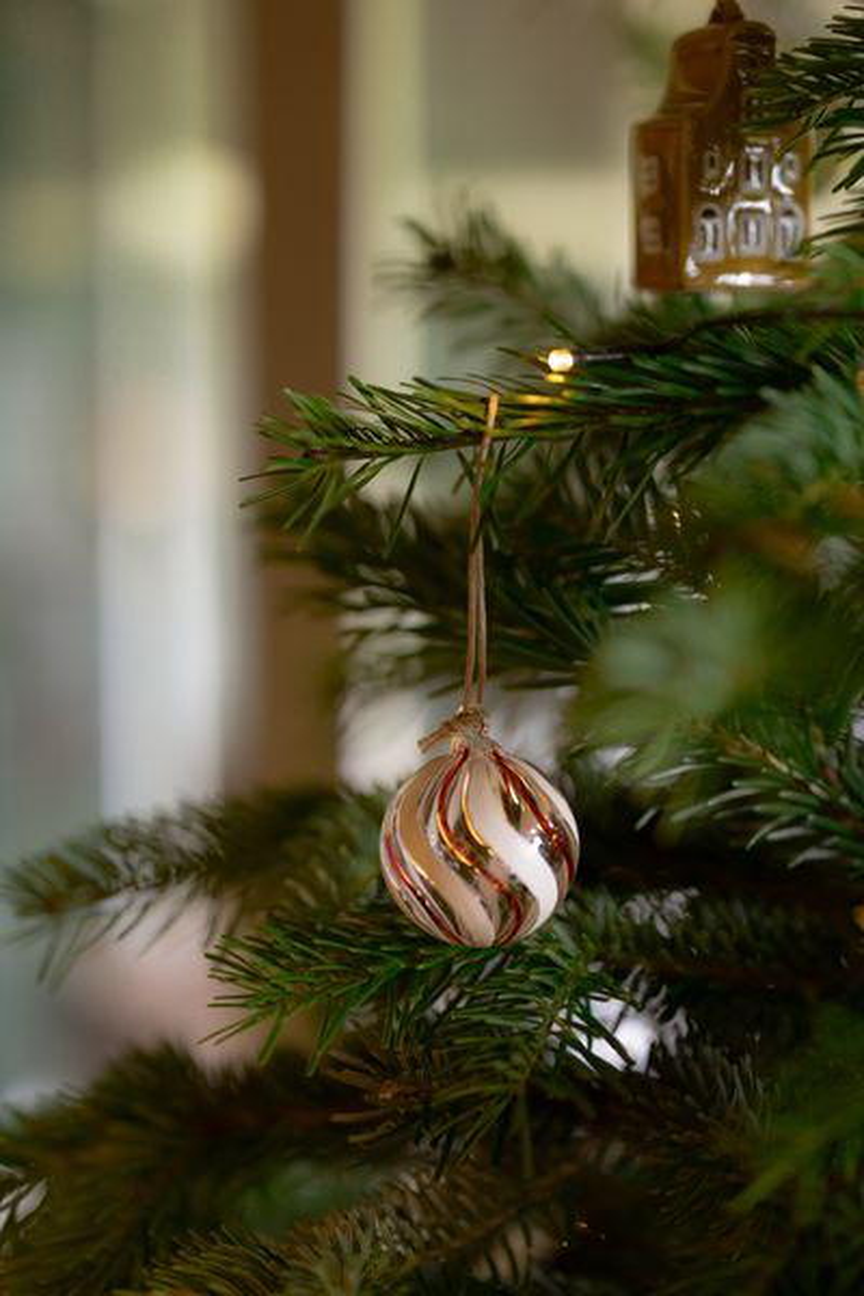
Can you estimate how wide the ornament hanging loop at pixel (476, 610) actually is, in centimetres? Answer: ~0.5 centimetres
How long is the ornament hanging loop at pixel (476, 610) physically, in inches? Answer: ~4.0 inches
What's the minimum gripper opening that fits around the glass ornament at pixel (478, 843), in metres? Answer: ~0.056 metres
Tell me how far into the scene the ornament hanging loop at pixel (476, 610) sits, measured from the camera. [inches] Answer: ~27.9 inches
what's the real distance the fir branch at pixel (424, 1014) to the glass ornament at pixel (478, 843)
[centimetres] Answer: ~6.8 centimetres
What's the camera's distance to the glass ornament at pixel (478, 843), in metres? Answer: ~0.677 metres
